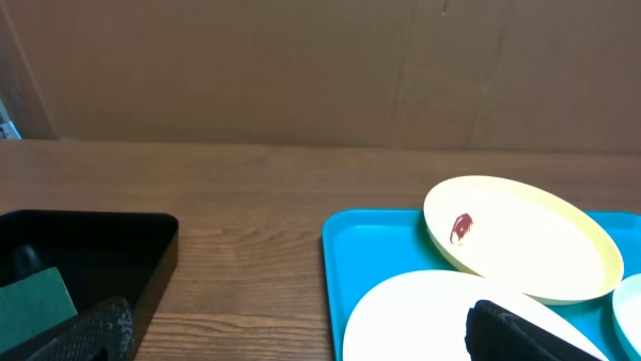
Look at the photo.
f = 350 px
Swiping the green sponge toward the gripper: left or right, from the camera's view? right
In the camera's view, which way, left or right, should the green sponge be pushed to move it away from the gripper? left
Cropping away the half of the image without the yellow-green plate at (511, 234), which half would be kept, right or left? right
